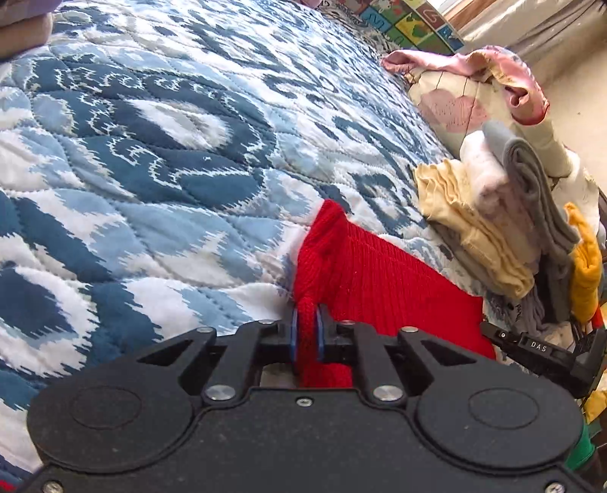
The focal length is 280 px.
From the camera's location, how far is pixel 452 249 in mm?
354

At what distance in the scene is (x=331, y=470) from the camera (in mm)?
38

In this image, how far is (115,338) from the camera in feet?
0.294

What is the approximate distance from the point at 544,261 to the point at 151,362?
1.790 ft

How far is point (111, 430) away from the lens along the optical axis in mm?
39

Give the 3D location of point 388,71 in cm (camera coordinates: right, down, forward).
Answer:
(31.1, -64.6, 88.2)

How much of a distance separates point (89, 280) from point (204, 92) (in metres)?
0.172

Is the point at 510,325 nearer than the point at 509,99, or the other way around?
the point at 510,325

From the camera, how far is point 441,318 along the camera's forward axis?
23.3 centimetres

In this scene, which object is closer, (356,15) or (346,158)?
(346,158)

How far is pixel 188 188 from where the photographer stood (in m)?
0.146

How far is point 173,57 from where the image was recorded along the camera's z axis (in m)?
0.196

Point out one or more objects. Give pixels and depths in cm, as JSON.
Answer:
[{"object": "quilt", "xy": [152, 171], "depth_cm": 13.6}]

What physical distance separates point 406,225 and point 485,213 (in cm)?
12.9

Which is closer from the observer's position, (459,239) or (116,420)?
(116,420)

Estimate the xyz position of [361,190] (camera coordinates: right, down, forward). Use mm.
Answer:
(53, -50, 261)

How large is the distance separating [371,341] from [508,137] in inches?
12.41

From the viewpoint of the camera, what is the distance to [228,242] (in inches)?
5.76
